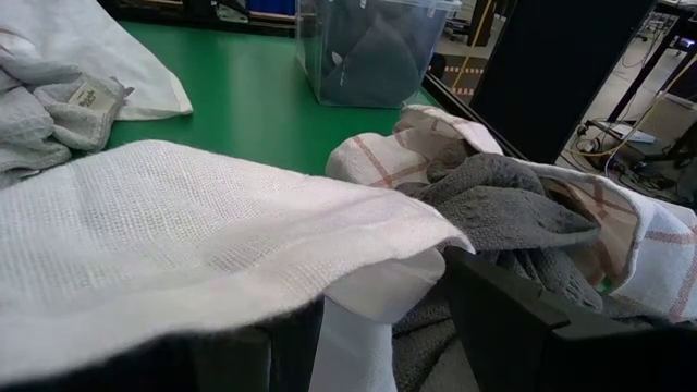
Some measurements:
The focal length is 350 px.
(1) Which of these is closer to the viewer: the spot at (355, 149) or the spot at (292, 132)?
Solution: Of the spot at (355, 149) and the spot at (292, 132), nearest the camera position is the spot at (355, 149).
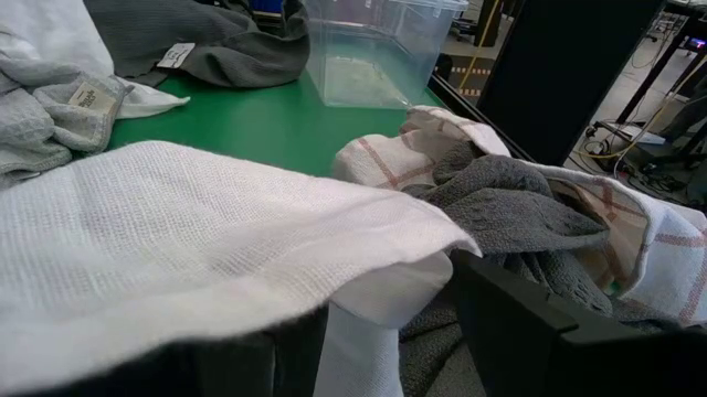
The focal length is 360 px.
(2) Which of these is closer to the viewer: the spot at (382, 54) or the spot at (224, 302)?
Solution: Of the spot at (382, 54) and the spot at (224, 302), nearest the camera position is the spot at (224, 302).
